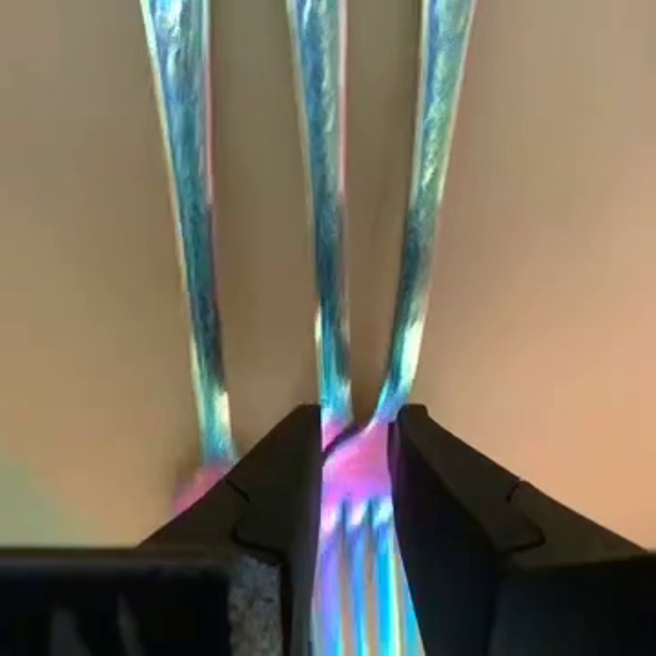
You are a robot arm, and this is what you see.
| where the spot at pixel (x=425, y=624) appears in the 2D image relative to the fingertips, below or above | below |
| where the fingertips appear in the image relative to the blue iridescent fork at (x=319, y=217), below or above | below |
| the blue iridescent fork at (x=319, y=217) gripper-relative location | 0.7 centimetres to the left, 3.8 centimetres up, 0.9 centimetres forward |
